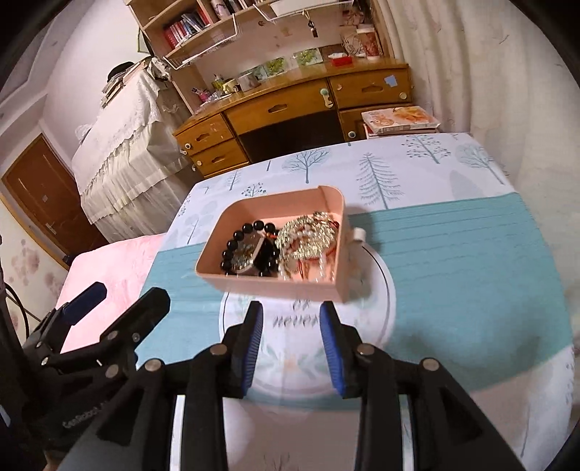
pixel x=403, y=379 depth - 6 cm.
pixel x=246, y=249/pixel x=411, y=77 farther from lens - Pixel x=411, y=77.
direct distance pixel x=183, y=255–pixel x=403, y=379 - 39 cm.
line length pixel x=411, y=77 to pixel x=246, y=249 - 96 cm.
